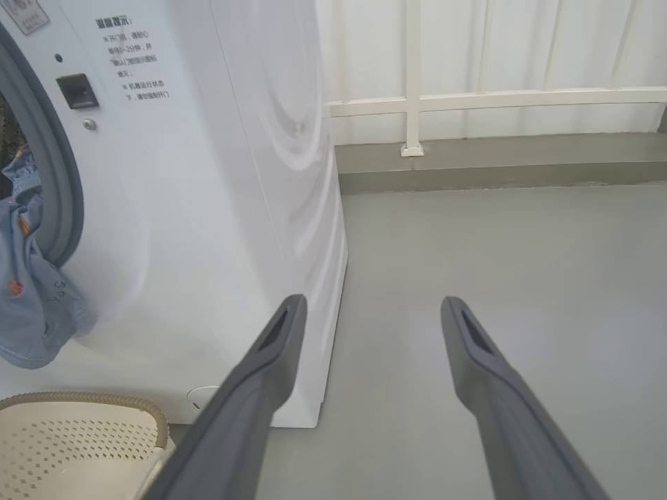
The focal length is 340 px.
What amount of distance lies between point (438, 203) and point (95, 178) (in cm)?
78.6

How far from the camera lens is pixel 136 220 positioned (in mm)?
291

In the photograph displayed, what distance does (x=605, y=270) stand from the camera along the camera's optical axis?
62.0cm

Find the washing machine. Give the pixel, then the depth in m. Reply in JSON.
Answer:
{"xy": [219, 173], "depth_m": 0.244}

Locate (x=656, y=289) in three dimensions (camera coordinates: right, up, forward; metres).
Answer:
(0.600, -0.075, 0.562)

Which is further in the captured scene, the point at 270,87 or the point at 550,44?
the point at 550,44

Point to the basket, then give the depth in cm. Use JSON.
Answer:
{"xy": [58, 444], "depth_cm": 48.4}

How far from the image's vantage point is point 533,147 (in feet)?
3.111

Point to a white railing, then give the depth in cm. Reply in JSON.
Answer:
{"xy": [544, 97], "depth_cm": 85.1}

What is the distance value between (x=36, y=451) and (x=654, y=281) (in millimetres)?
1049

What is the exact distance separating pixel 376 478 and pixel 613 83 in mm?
1098

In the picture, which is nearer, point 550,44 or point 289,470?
point 289,470

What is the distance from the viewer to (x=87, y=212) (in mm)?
307

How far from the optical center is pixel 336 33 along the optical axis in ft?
2.805

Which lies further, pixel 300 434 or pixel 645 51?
pixel 645 51

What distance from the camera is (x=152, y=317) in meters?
0.351

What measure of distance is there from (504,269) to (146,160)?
2.136ft

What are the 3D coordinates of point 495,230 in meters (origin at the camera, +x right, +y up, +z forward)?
(0.383, 0.045, 0.772)

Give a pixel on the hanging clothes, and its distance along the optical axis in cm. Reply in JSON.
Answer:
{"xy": [10, 305], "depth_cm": 31.0}

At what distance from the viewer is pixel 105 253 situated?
0.332 meters

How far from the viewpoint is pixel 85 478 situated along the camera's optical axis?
19.05 inches
